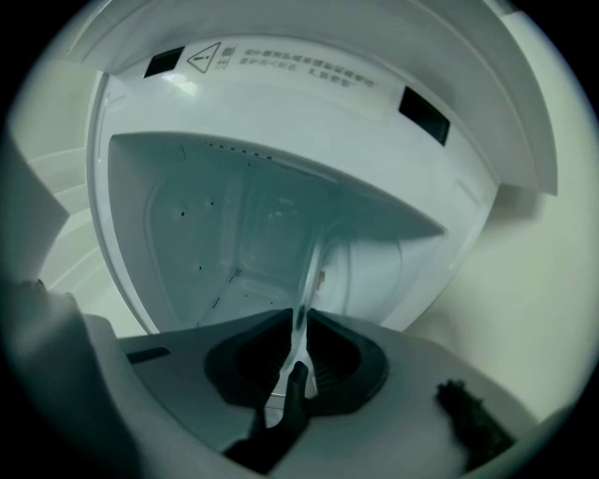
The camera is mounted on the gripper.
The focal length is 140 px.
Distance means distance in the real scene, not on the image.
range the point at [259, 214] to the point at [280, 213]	4.4 cm.
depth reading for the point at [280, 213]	28.7 cm.
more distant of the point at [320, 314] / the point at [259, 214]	The point at [259, 214].
